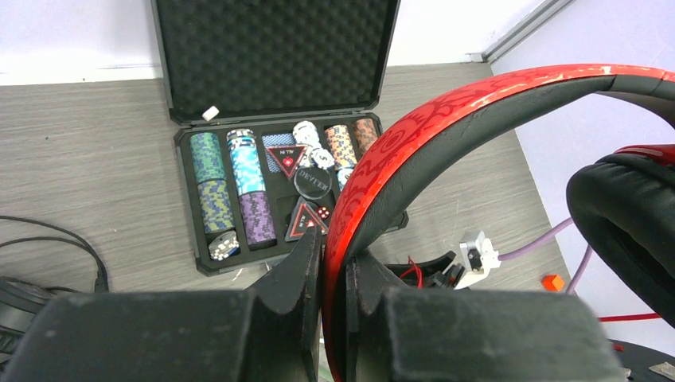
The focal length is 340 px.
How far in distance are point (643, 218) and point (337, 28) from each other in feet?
1.575

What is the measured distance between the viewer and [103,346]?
0.034 metres

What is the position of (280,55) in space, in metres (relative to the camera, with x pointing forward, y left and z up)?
(0.500, 0.083, 0.201)

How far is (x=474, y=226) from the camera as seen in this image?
0.691 m

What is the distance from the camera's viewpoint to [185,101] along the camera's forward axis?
48.0cm

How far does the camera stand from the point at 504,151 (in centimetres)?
77.6

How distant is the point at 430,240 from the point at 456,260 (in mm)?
65

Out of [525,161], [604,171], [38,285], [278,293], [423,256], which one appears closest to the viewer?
[278,293]

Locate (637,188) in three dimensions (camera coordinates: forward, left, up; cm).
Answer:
(11.7, -10.4, 0.2)

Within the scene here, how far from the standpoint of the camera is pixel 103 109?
501mm

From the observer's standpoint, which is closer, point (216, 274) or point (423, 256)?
point (216, 274)

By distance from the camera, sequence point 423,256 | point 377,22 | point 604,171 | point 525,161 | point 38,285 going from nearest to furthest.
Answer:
point 604,171, point 38,285, point 377,22, point 423,256, point 525,161

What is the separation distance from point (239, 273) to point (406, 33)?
0.533 m

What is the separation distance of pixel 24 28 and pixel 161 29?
0.597ft

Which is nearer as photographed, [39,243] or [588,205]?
[588,205]

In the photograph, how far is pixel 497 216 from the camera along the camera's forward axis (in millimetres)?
719

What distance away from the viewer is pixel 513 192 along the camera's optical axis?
75.3cm

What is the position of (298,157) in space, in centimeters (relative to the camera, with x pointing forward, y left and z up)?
(52.6, 5.9, 5.4)

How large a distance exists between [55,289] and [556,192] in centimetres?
91.5

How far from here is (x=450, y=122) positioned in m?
0.095

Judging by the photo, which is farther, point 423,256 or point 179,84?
point 423,256

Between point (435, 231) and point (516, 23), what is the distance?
1.680ft

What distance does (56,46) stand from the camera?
18.26 inches
